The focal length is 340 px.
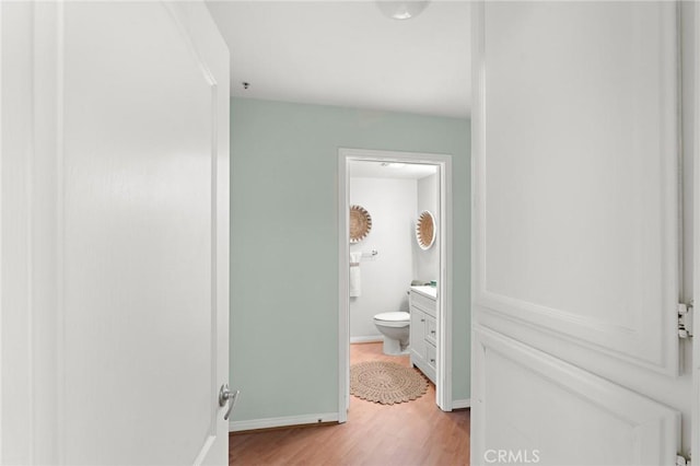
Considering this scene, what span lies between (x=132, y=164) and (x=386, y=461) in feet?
7.88

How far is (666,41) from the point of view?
56cm

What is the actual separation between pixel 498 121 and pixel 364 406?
2.66 meters

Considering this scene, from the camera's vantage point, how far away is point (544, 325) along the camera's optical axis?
82 cm

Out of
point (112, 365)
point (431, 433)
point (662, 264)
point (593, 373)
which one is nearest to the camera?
point (112, 365)

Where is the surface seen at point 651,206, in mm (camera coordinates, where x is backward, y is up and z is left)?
(-587, 46, -514)

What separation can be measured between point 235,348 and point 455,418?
184cm

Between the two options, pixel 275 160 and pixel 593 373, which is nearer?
pixel 593 373

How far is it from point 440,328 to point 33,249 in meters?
3.00

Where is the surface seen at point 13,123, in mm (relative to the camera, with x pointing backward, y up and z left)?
(-310, 99, 302)

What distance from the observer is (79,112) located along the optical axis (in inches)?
15.8

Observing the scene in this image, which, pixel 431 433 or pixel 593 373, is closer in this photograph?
pixel 593 373

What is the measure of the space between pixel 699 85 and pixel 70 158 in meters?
0.85

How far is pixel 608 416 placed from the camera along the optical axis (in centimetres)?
67

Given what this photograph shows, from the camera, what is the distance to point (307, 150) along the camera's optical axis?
2717 millimetres

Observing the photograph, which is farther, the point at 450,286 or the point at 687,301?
the point at 450,286

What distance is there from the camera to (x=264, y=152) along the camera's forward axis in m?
2.64

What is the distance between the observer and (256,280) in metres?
2.62

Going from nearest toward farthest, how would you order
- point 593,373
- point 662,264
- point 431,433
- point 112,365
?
point 112,365 → point 662,264 → point 593,373 → point 431,433

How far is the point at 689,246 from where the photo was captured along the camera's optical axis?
549mm

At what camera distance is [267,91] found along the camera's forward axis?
2.50 meters

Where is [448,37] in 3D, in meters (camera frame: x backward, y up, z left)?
(-1.82, 1.03, -0.52)

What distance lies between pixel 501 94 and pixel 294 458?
94.8 inches
